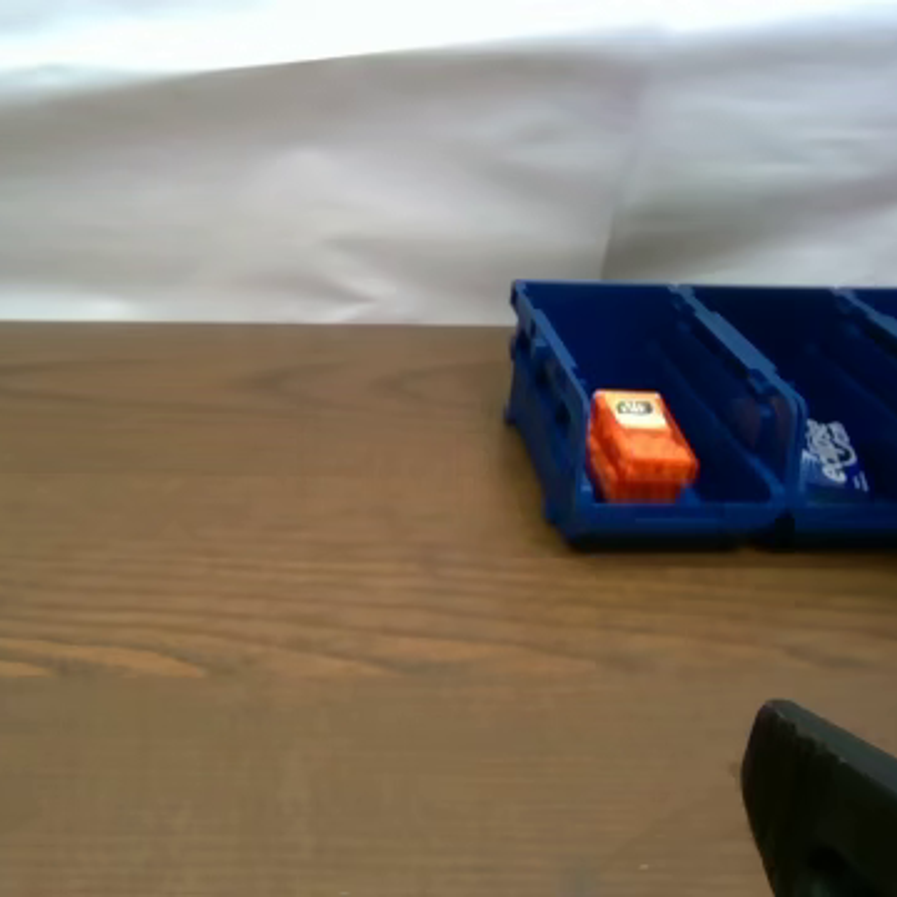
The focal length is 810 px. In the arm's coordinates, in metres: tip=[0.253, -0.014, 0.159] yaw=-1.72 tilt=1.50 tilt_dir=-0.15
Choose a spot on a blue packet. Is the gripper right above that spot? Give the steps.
Blue packet: pixel (830, 454)
Spot straight below the gripper: below the image
Offset right in the image ≈ 0.252 m
Offset up in the image ≈ 0.327 m
Image right, in the arm's axes = (cos(yaw), sin(yaw)) = (cos(-1.72), sin(-1.72)) = (-0.149, -0.989)
Image up, in the arm's axes = (-sin(yaw), cos(yaw)) = (0.989, -0.149)
Move = offset right × image right + offset up × image up = 0.252 × (-0.149, -0.989) + 0.327 × (0.989, -0.149) = (0.286, -0.298) m
Target = tip + move = (0.253, -0.014) + (0.286, -0.298) = (0.539, -0.312) m
Length of the move = √(0.286² + (-0.298)²) = 0.413 m
Lined up (within 0.02 m)? 0.413 ≥ 0.02, so no
